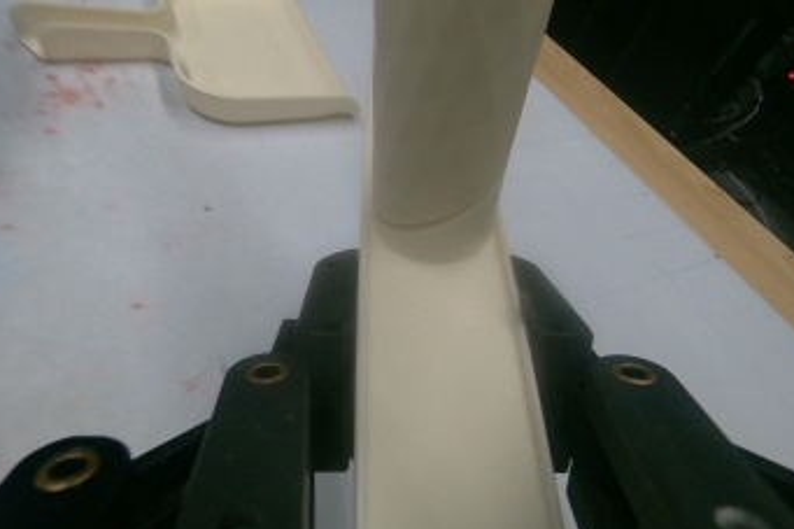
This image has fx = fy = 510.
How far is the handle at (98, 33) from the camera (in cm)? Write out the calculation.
Physical size ≈ 8.3 cm
Edges: (16, 31), (165, 36)
Size in the image = √((165 - 16)² + (36 - 31)²) = 149 px
Distance = focal length × physical size / size in the image = 510 × 8.3 / 149 = 28.4 cm
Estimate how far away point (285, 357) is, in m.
0.076
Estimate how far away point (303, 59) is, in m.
0.347
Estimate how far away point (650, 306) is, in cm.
26.4
